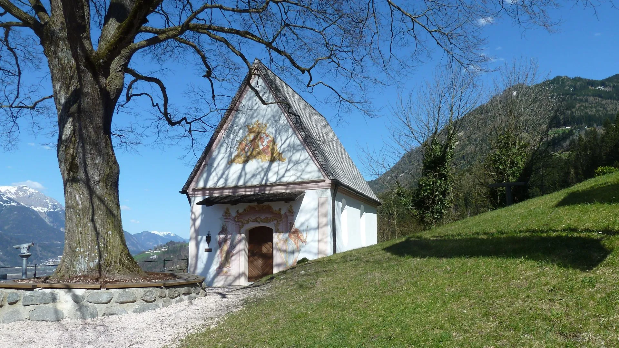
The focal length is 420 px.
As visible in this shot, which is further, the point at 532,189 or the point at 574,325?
the point at 532,189

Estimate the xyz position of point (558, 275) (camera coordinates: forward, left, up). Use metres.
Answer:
(5.54, -3.28, -1.34)

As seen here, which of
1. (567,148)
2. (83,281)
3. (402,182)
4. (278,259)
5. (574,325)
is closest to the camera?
(574,325)

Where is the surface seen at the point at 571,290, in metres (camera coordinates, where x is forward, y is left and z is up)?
(5.04, -3.14, -1.39)

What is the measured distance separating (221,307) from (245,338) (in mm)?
3028

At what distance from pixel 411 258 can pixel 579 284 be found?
4118 millimetres

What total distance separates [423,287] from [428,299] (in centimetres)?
59

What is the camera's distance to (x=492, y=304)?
5.32m

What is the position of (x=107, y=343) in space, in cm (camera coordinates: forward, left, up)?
(668, 321, -269)

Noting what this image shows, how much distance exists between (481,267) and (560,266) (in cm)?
123

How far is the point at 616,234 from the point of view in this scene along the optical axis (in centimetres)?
624

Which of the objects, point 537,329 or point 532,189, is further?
point 532,189

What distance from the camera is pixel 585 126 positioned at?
198ft

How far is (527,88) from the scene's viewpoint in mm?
29594

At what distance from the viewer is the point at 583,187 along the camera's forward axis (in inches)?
454

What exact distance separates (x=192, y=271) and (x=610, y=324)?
14371 mm

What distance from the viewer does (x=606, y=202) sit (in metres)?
8.52

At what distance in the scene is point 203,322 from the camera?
25.7ft

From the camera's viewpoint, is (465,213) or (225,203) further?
(465,213)

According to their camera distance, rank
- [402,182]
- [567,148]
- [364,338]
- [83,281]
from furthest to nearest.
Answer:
[567,148], [402,182], [83,281], [364,338]

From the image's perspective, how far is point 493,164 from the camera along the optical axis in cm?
2409

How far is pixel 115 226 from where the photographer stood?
936 cm

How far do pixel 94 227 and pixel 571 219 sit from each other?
9665 mm
